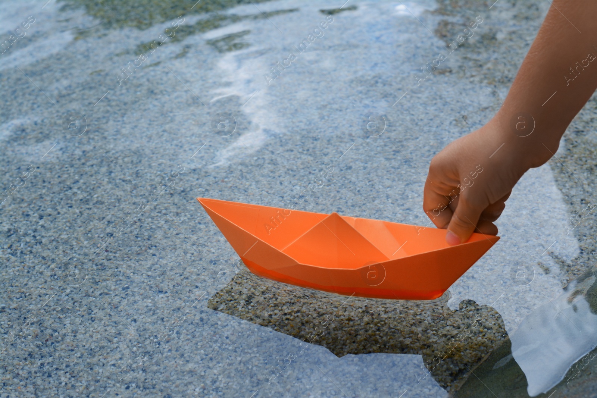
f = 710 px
Input: Find the depth of the paper boat hull. (Unit: mm) No need to be exact.
Output: 481 mm.
